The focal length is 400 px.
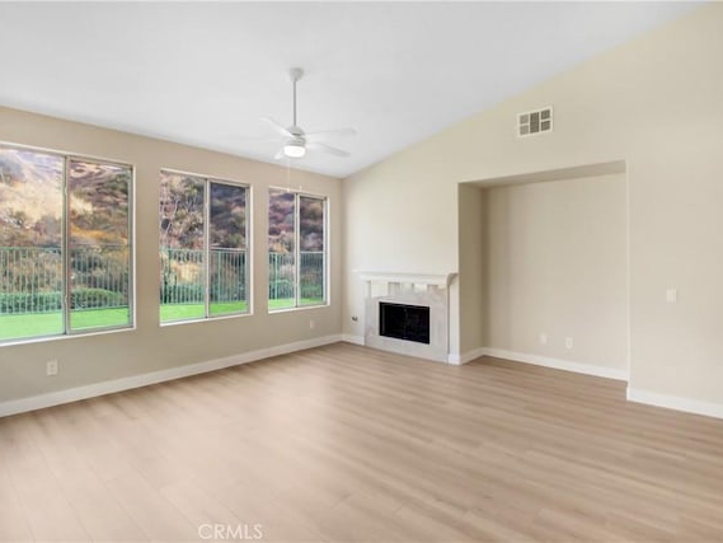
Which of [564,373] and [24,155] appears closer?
[24,155]

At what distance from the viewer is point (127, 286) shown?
4.67 m

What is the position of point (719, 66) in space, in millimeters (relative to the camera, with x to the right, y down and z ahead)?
(3277, -1871, 3568)

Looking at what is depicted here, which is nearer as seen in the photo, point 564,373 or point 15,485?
point 15,485

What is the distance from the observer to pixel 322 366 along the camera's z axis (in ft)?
17.8

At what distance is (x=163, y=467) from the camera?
2858 mm

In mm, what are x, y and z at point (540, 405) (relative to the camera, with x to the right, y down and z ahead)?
(1802, 1339, 3965)

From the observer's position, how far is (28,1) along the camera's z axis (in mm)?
2682

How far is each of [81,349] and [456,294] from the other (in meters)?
4.47

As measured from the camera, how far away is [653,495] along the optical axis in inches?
95.2

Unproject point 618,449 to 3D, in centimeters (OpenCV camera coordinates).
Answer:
(197, 137, 302)

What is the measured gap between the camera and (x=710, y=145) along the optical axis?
361 cm

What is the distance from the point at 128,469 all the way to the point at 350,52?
148 inches

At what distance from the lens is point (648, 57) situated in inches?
154

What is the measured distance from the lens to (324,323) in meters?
6.84

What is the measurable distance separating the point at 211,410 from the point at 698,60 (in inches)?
224

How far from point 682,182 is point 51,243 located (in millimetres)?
6289

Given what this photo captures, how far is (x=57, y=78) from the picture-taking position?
3.47 metres

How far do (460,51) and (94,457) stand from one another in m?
4.60

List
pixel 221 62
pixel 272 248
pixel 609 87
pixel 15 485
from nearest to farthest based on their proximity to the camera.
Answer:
pixel 15 485 → pixel 221 62 → pixel 609 87 → pixel 272 248

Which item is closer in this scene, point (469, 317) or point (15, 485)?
point (15, 485)

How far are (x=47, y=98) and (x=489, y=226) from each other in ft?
17.6

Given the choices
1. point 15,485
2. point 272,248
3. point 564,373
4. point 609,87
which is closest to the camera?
point 15,485
